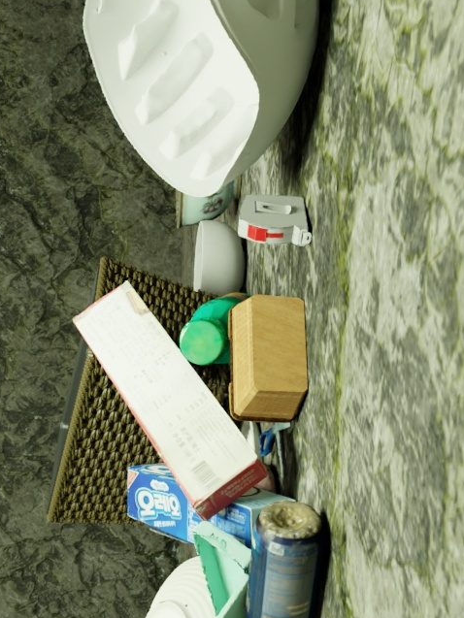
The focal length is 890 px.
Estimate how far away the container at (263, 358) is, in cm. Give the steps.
Edge pixels: (268, 295), (268, 421)
Physical span ≈ 11.4 cm
Apparent span = 421 - 295 = 126 px
Distance from the camera = focal length * physical span / apparent span = 890 * 11.4 / 126 = 80.5 cm
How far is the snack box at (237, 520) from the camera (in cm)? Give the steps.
Edge pixels: (128, 468), (272, 503)
Physical span ≈ 14.7 cm
Apparent span = sqrt((272 - 128)^2 + (503 - 468)^2) = 148 px
Distance from the camera = focal length * physical span / apparent span = 890 * 14.7 / 148 = 88.4 cm
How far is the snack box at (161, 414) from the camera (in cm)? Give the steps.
Edge pixels: (103, 295), (237, 497)
Physical span ≈ 23.6 cm
Apparent span = sqrt((237 - 103)^2 + (497 - 295)^2) = 242 px
Distance from the camera = focal length * physical span / apparent span = 890 * 23.6 / 242 = 86.8 cm
